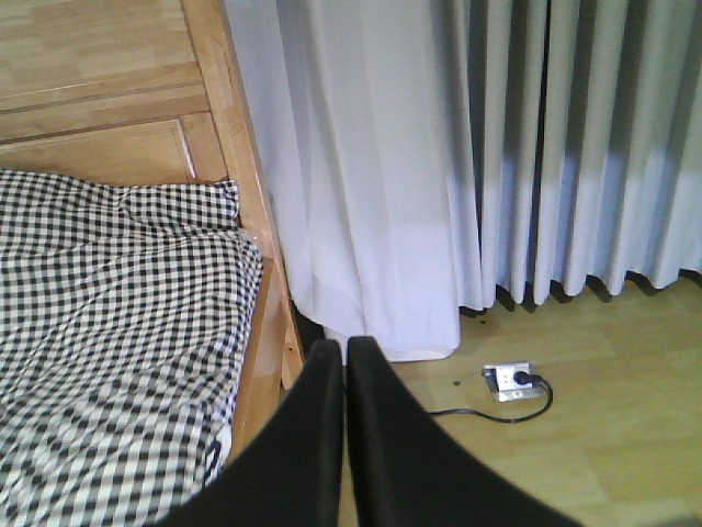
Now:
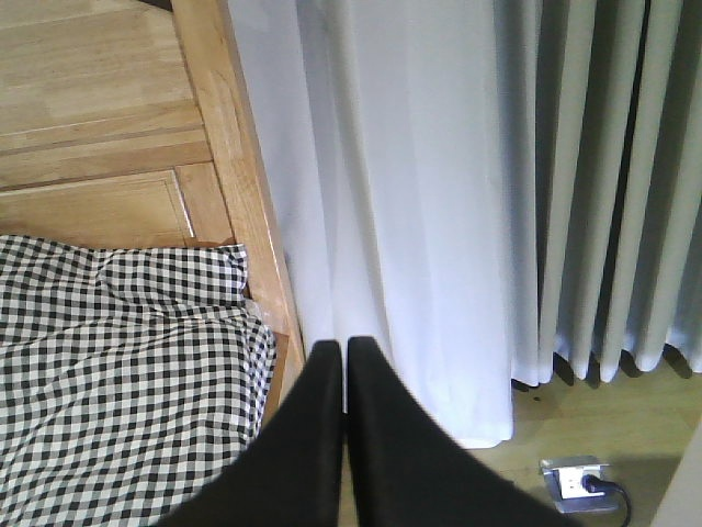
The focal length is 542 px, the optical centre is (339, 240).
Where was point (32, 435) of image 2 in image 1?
[79, 311]
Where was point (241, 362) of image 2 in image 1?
[237, 261]
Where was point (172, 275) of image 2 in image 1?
[179, 204]
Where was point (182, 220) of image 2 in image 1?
[185, 160]
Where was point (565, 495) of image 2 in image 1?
[501, 388]
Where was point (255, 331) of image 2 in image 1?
[246, 248]
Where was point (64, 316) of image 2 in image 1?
[95, 233]
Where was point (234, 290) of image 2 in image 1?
[228, 217]
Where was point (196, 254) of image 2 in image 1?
[198, 188]
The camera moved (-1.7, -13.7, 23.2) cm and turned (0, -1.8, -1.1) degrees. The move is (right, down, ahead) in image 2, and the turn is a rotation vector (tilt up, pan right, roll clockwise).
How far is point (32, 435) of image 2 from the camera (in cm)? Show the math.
Same point in image 1: (79, 311)
Lens distortion: small
Without the rotation = (79, 311) rotated by (0, 1.8, 1.1) degrees = (98, 305)
Parallax in y = 305 - 435 = -130 px
Pixels from centre = 305 - 240 = 65 px
Depth = (focal length * move down - pixels from centre * move ahead) / parallax = (542 * (-13.7) - 65 * 23.2) / (-130) = (-7425.4 - 1508) / (-130) = -8933.4 / (-130) = 68.7 cm
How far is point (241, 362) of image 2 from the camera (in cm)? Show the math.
Same point in image 1: (237, 261)
Lens distortion: small
Without the rotation = (237, 261) rotated by (0, 1.8, 1.1) degrees = (254, 259)
Parallax in y = 259 - 362 = -103 px
Pixels from centre = 259 - 240 = 19 px
Depth = (focal length * move down - pixels from centre * move ahead) / parallax = (542 * (-13.7) - 19 * 23.2) / (-103) = (-7425.4 - 440.8) / (-103) = -7866.2 / (-103) = 76.4 cm
